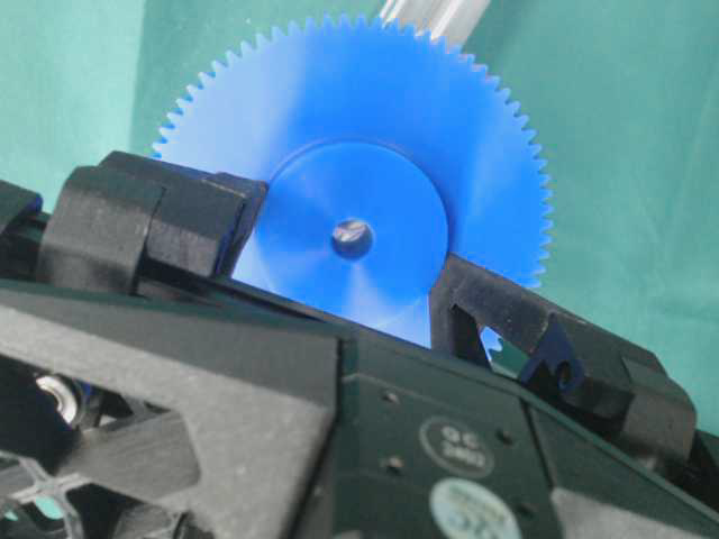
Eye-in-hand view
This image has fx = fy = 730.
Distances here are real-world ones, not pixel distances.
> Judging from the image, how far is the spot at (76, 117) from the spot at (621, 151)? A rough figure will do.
21 cm
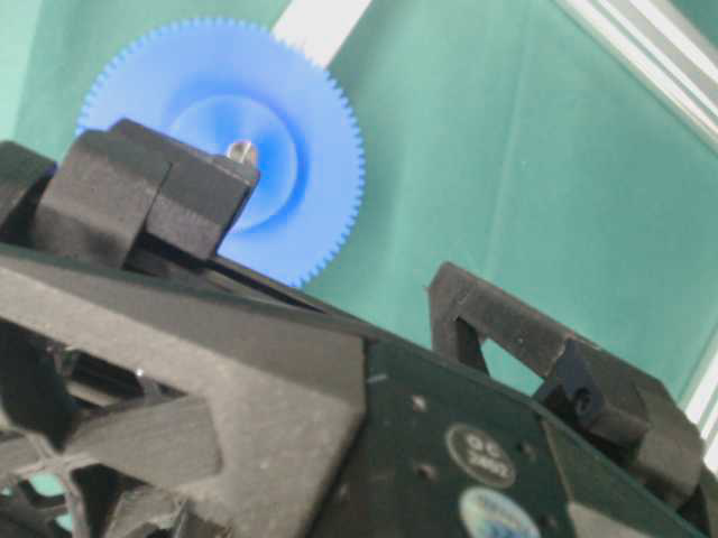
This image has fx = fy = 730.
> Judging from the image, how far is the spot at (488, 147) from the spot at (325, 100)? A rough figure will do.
9 cm
